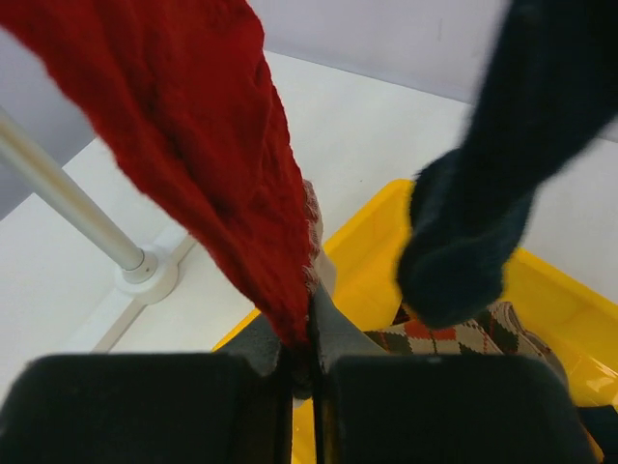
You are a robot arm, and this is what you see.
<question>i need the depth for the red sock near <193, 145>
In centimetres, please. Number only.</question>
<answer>6.7</answer>
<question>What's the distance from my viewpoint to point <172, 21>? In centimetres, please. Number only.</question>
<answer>6.5</answer>
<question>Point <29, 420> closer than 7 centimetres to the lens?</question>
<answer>yes</answer>
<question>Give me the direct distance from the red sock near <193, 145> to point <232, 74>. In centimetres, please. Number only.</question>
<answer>2.1</answer>
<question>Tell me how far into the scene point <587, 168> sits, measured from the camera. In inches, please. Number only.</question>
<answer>16.4</answer>
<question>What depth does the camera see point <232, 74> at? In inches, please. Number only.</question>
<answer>3.1</answer>
